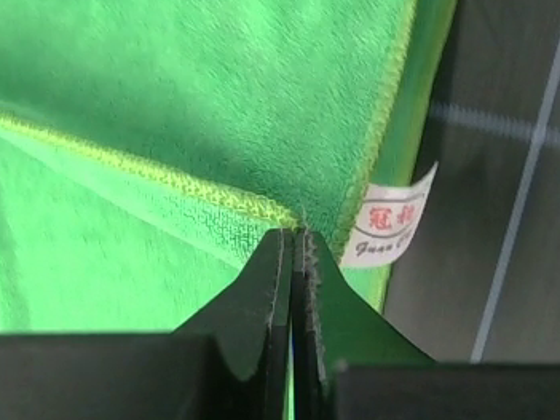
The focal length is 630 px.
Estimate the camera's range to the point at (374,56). approximately 7.6 inches
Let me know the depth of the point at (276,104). approximately 8.2 inches
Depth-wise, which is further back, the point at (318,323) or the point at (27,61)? the point at (27,61)
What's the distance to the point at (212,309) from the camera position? approximately 3.7 inches
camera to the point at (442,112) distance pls approximately 7.9 inches
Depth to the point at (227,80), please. approximately 8.6 inches
